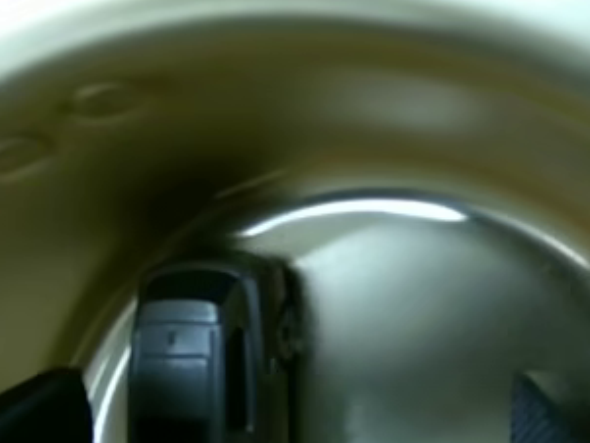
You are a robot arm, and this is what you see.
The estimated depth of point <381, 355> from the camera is 5.5 inches.
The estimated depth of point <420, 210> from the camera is 5.3 inches.
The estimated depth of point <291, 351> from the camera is 5.6 inches.
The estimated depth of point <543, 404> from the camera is 3.8 inches.
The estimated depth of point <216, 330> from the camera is 4.8 inches.
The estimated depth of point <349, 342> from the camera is 5.5 inches.
